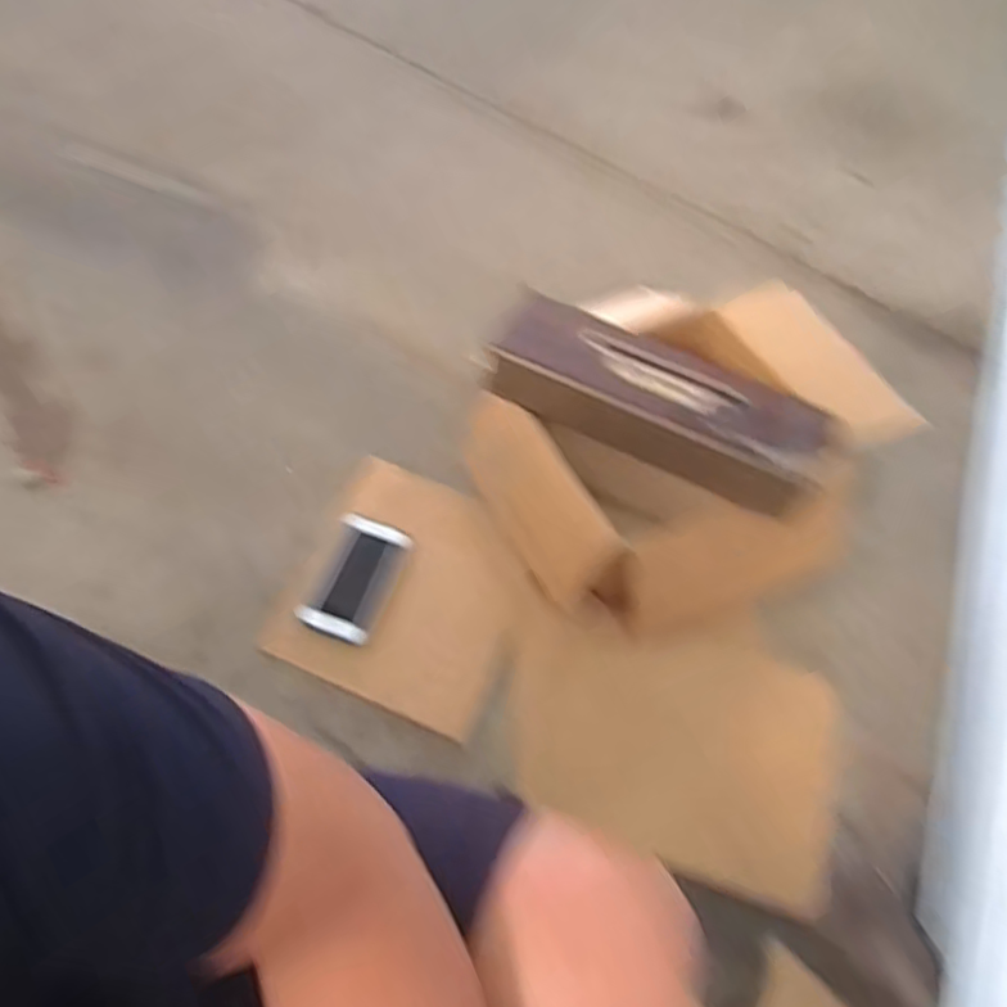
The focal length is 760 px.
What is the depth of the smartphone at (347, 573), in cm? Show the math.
Edges: (378, 522), (326, 636)
True size across the view ≈ 14.8 cm
Size in pixels = √((378 − 326)² + (636 − 522)²) = 125 px
Distance = focal length × true size ÷ size in pixels = 760 × 14.8 ÷ 125 = 90.0 cm
